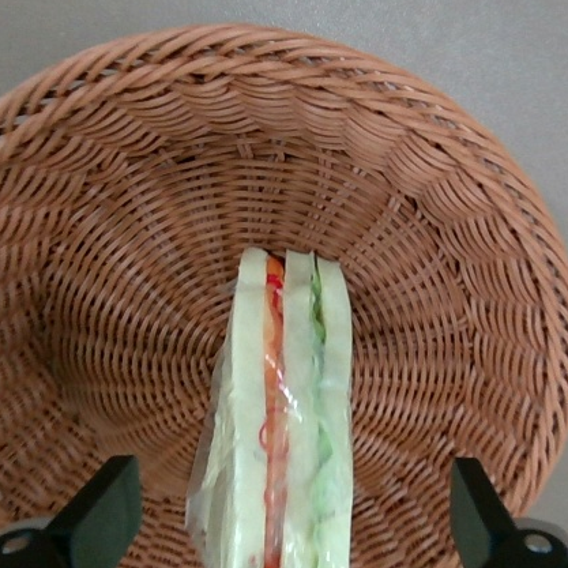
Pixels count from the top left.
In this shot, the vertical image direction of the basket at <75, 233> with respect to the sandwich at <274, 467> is up.
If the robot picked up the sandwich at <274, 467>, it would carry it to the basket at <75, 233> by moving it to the left in the frame.
